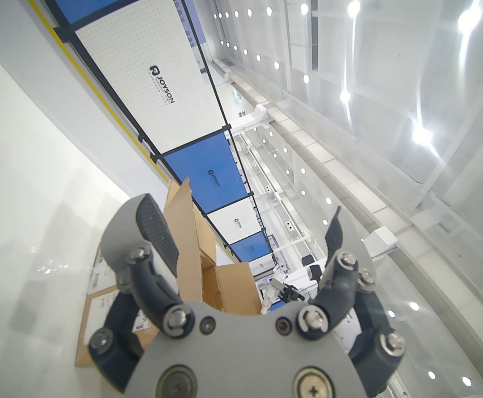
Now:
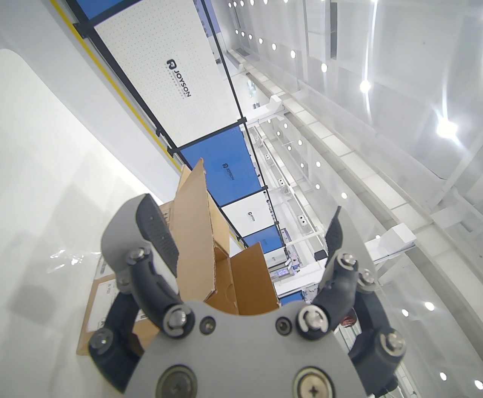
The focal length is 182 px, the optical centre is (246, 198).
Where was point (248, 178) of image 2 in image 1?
[234, 185]
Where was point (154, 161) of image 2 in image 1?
[137, 167]
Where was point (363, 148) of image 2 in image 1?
[345, 155]
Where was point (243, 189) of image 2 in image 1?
[229, 196]
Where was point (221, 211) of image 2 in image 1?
[207, 219]
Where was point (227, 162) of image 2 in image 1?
[212, 169]
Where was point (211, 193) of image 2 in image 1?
[196, 202]
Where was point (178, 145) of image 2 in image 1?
[161, 151]
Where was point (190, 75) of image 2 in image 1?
[173, 82]
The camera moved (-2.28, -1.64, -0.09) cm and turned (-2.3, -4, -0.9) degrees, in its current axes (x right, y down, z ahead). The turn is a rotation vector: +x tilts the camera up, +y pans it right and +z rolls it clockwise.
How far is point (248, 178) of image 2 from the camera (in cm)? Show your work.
Same point in image 1: (234, 185)
Lens distortion: small
Without the rotation = (234, 185) rotated by (2.3, 4, 0.9) degrees = (247, 178)
Parallax in x = 247 - 248 = -1 px, too small to triangulate
Depth by eye ≈ 326.6 cm
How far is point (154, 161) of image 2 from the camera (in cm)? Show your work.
Same point in image 1: (137, 167)
Lens distortion: small
Without the rotation = (137, 167) rotated by (2.3, 4, 0.9) degrees = (153, 159)
Parallax in y = 159 - 161 = -2 px, too small to triangulate
Depth by eye ≈ 206.0 cm
